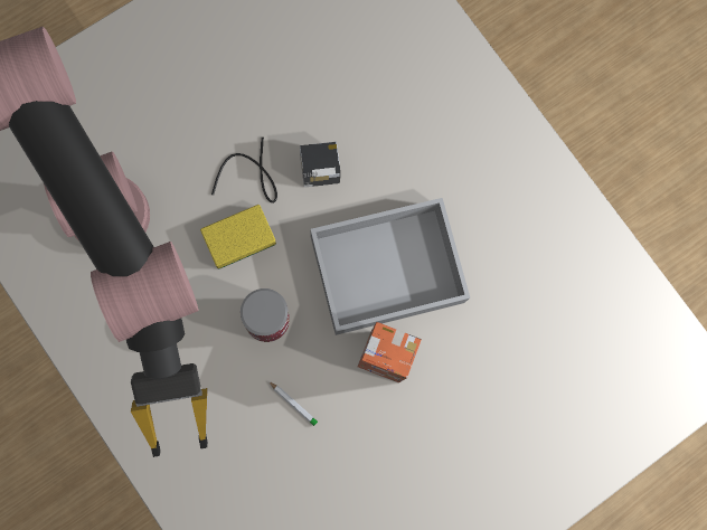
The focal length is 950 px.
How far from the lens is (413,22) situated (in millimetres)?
1684

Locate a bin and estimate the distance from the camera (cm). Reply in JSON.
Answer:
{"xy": [389, 265], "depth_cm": 160.1}

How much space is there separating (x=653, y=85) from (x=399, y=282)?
1.383 metres

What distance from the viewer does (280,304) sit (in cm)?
147.3

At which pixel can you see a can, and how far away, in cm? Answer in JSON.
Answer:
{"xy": [265, 314], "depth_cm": 146.9}

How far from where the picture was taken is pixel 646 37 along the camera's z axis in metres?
2.651

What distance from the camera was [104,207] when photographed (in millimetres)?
1188

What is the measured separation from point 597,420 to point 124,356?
2.587ft

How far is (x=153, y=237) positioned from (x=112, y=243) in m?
0.403

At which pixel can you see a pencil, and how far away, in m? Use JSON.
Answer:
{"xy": [293, 404], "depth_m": 1.546}

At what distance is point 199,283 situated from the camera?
158.4 centimetres

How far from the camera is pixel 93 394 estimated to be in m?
1.544

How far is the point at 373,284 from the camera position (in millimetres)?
1594

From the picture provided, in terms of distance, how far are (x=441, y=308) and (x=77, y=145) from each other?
0.670 meters

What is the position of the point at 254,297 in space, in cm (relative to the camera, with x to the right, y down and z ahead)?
(-15.4, 5.1, 147.3)

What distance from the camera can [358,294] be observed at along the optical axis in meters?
1.590

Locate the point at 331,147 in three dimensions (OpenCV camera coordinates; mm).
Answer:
(-36, -196, 1571)
